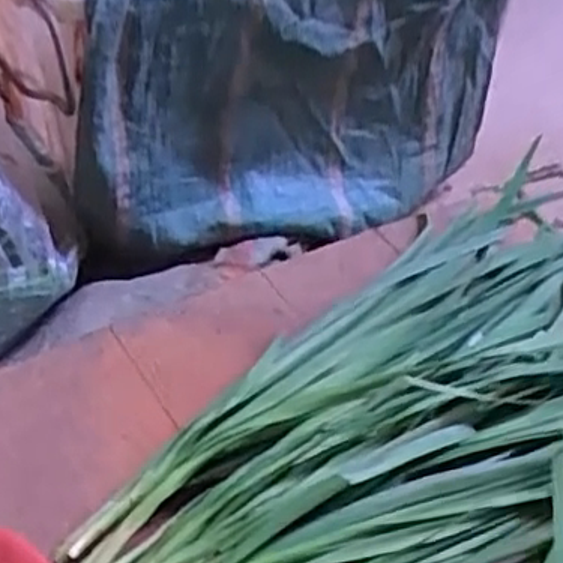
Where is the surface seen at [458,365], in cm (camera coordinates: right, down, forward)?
(10.1, 4.8, 53.7)

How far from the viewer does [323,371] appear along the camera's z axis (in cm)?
52.7

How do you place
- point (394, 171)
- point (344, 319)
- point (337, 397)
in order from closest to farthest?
1. point (337, 397)
2. point (344, 319)
3. point (394, 171)

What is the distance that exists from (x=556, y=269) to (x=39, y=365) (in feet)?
1.111

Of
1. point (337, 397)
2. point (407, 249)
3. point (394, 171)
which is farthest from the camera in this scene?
point (394, 171)

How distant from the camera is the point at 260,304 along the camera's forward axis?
584mm

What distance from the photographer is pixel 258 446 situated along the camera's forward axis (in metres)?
0.479

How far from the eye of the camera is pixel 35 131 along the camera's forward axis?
3.431ft

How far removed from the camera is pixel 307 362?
533 mm

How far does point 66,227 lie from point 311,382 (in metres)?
0.556

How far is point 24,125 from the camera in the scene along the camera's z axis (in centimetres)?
105.0

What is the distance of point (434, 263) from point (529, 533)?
211 mm

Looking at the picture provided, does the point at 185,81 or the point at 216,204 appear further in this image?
the point at 216,204

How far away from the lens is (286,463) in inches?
18.36

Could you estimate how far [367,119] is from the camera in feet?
3.640

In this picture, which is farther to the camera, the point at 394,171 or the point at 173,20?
the point at 394,171

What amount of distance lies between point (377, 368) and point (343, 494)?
0.100 metres

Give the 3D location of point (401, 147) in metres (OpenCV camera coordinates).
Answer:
(0.141, -0.155, 1.147)

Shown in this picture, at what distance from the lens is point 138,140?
3.114 ft

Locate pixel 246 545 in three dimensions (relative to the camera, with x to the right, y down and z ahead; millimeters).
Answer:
(-16, 125, 432)

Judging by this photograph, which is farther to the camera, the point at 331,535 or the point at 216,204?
the point at 216,204

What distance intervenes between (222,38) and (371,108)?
255 millimetres

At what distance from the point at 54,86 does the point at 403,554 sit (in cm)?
67.3
